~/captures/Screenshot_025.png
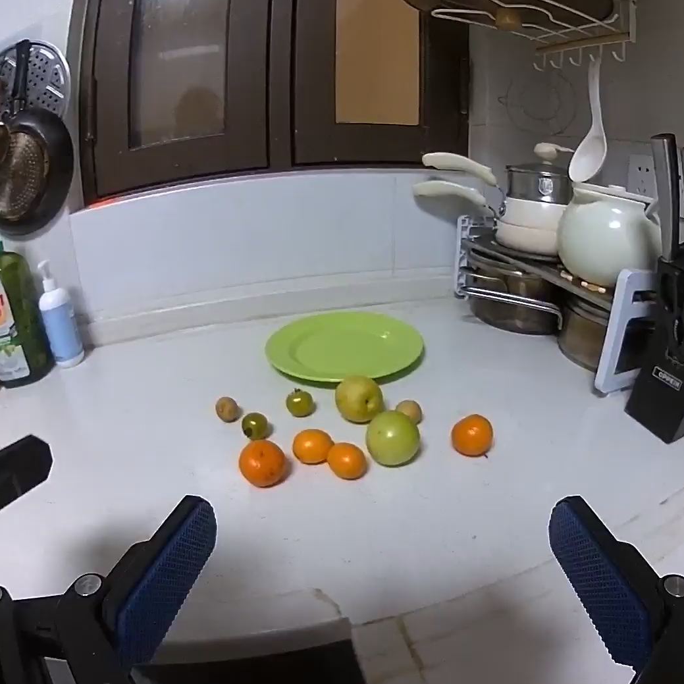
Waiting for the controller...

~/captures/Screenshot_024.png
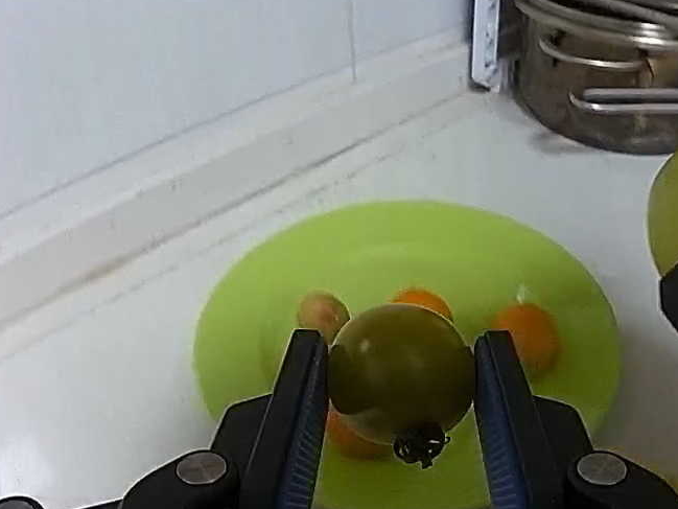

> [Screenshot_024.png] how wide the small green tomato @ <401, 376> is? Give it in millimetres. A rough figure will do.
Just about 28 millimeters.
